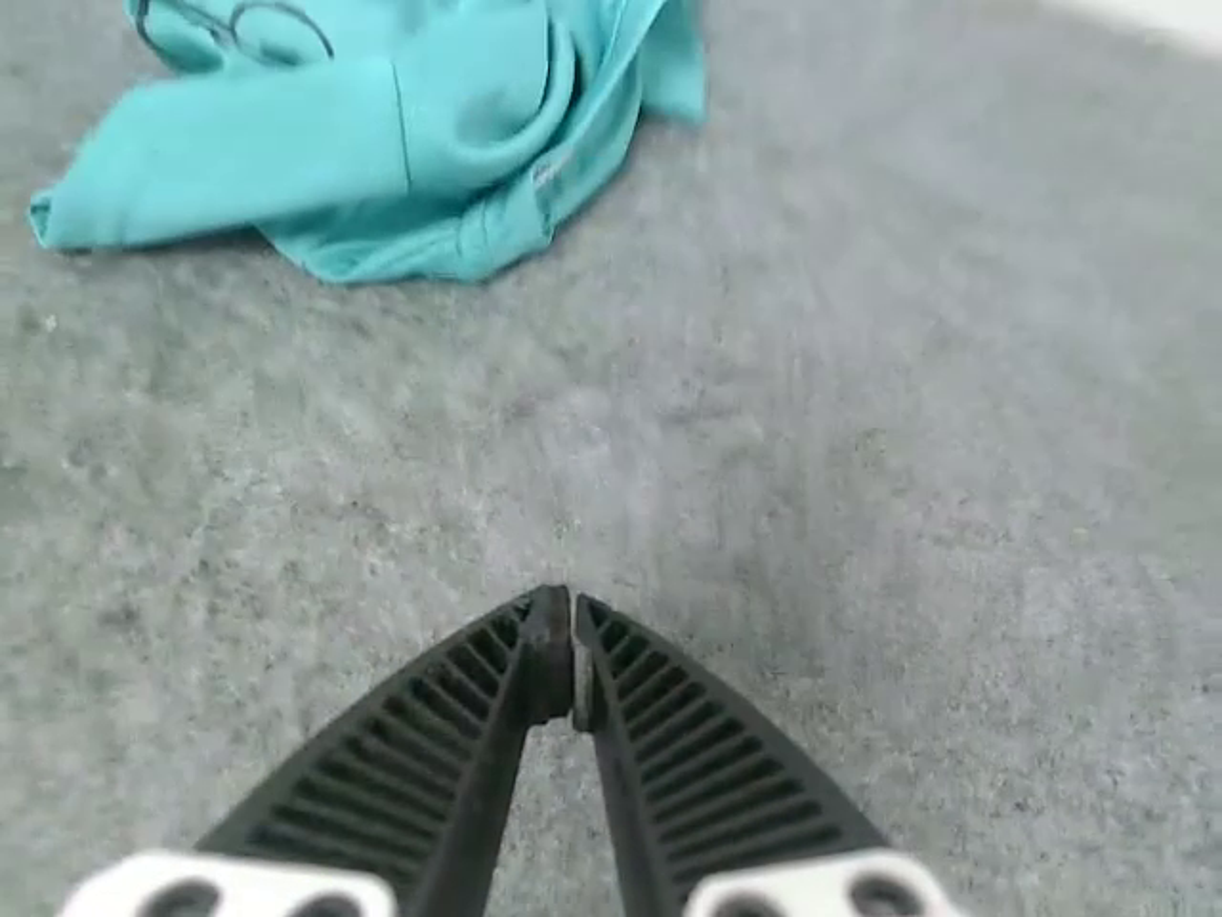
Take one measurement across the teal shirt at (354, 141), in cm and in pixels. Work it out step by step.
Real span ~ 16.2 cm
Endpoints: (83, 141), (629, 141)
Span in pixels = 629 - 83 = 546 px
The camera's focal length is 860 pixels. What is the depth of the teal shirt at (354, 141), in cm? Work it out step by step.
Distance = focal length * real span / span in pixels = 860 * 16.2 / 546 = 25.5 cm
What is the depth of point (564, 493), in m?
0.24
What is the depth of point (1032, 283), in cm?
31.7
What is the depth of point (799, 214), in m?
0.30
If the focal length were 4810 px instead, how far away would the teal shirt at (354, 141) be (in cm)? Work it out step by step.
Distance = focal length * real span / span in pixels = 4810 * 16.2 / 546 = 142.7 cm
